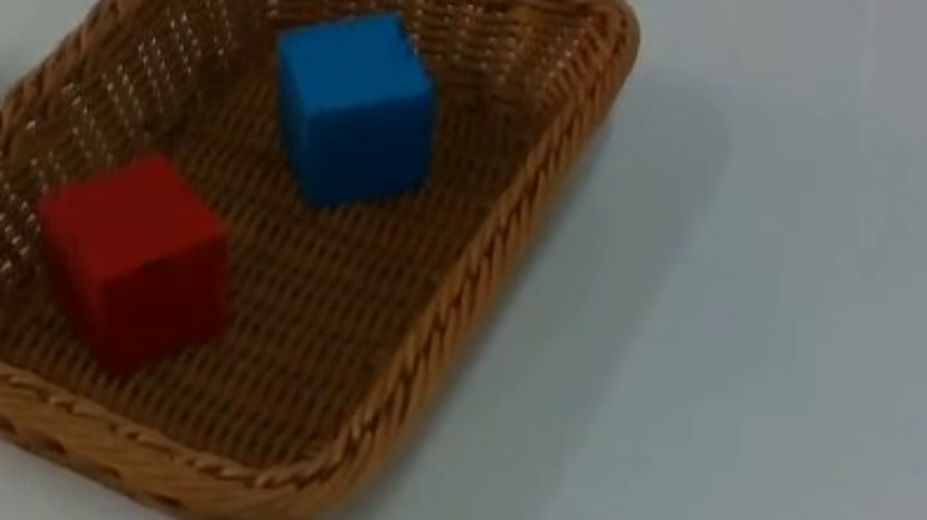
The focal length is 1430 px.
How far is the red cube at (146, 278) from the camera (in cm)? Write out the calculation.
Real size ≈ 6.6 cm
Endpoints: (103, 175), (176, 349)
Size in the image = √((176 - 103)² + (349 - 175)²) = 189 px
Depth = focal length × real size / size in the image = 1430 × 6.6 / 189 = 49.9 cm
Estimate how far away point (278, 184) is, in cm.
57.6
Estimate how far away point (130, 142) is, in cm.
57.4
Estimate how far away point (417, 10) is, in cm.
60.6
